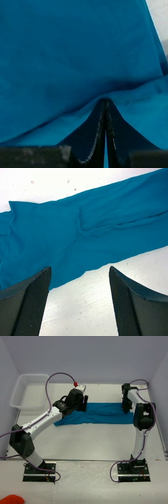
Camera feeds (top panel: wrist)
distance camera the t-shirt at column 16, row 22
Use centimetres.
12.4
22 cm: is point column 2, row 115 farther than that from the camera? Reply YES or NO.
NO
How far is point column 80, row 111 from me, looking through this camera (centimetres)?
16.1
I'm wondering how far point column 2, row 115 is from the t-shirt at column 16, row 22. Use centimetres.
6.3
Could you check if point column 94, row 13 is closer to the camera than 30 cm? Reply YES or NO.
YES
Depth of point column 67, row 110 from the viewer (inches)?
6.4
